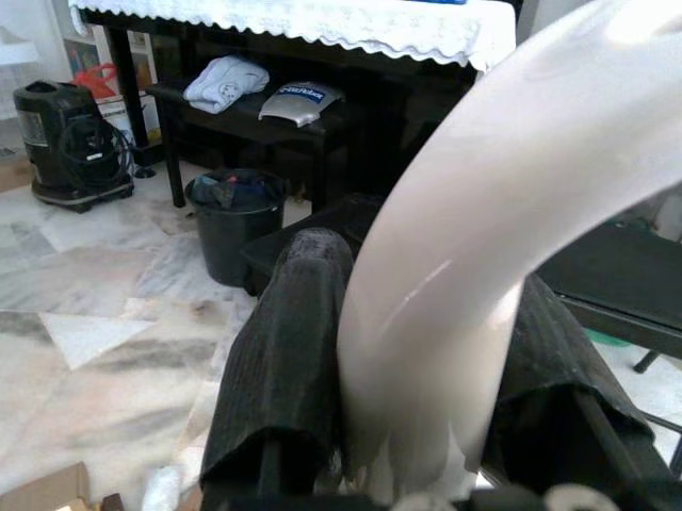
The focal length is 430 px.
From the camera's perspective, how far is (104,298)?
1135 millimetres

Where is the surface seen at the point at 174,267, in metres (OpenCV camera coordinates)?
(-0.512, 0.054, 1.265)

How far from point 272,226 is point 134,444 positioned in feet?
1.913

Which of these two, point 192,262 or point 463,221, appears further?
point 192,262

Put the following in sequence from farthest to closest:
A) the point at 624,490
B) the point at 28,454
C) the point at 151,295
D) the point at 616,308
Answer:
the point at 151,295 → the point at 28,454 → the point at 616,308 → the point at 624,490

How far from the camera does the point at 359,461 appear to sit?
6.4cm

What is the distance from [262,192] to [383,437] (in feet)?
3.673

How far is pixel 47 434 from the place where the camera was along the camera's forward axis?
830 mm

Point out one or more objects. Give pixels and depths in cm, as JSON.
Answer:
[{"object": "dustpan handle", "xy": [458, 257], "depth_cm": 6.9}]

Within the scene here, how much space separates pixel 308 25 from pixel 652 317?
0.963 metres

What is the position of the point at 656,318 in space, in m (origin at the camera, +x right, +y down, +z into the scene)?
(0.468, 0.104, 0.640)

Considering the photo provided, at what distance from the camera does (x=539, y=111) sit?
6.2 centimetres

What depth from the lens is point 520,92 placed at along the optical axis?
65mm

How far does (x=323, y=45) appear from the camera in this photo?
107.9 centimetres

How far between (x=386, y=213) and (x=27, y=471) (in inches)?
39.59

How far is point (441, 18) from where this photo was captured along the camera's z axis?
0.933m

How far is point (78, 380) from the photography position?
92.6 centimetres

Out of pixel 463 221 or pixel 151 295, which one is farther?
pixel 151 295
